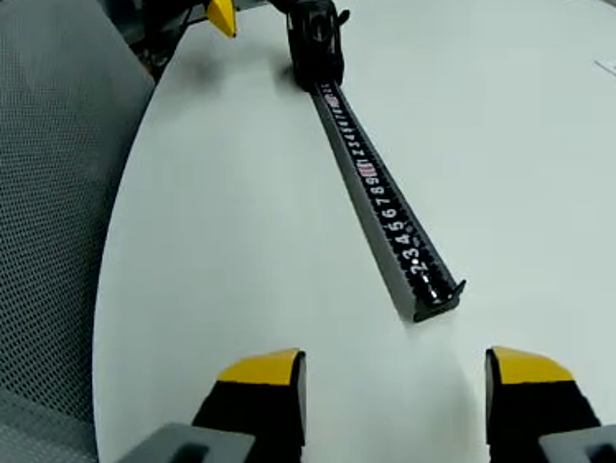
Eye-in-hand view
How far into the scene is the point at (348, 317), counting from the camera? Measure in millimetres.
Estimated at 170 mm.
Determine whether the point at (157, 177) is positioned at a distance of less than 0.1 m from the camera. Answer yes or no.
No
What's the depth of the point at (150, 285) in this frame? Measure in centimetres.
Looks like 20.2 cm.
